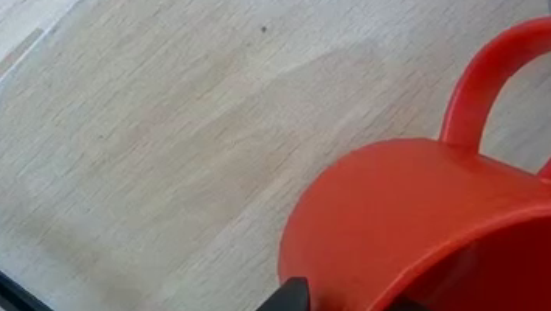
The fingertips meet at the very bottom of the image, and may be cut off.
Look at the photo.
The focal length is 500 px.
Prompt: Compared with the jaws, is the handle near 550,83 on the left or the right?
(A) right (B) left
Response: (A) right

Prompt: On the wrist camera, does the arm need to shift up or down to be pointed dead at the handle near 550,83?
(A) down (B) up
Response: (B) up

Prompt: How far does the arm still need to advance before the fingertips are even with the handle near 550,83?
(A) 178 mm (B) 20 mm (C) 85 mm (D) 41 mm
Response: (C) 85 mm

